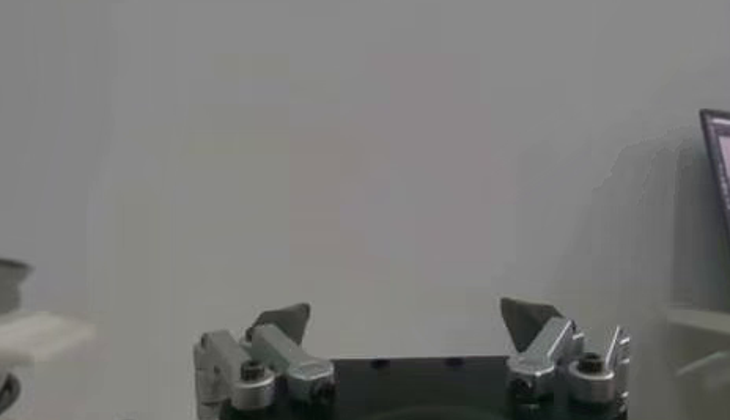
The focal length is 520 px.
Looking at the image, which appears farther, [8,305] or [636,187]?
[636,187]

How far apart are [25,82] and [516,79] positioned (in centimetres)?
58.2

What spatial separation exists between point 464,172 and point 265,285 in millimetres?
279

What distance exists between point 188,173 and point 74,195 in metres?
0.124

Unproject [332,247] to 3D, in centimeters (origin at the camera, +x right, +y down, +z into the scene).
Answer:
(-3.7, 4.5, 62.1)

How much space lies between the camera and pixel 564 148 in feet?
2.191

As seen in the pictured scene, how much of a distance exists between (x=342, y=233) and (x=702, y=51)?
0.574m

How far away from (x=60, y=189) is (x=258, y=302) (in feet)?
0.829

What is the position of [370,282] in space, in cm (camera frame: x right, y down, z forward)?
(0.7, 8.6, 62.4)

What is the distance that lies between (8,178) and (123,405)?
27.9 cm

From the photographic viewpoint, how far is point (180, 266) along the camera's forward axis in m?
0.599

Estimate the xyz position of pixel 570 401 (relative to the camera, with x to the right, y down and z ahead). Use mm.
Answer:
(59, 55, 147)

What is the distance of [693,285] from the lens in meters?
0.678

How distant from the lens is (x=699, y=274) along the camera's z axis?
0.680 metres

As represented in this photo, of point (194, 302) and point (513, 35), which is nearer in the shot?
point (194, 302)

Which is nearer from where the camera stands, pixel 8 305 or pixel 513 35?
pixel 8 305

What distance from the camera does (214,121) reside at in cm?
61.5

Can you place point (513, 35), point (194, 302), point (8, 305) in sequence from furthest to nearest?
point (513, 35) → point (194, 302) → point (8, 305)

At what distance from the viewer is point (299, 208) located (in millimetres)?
620

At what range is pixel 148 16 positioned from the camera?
61.1cm

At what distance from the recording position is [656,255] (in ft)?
2.214

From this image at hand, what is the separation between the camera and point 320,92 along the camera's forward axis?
631 mm

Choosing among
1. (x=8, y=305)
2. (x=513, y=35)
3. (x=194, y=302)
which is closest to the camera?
(x=8, y=305)
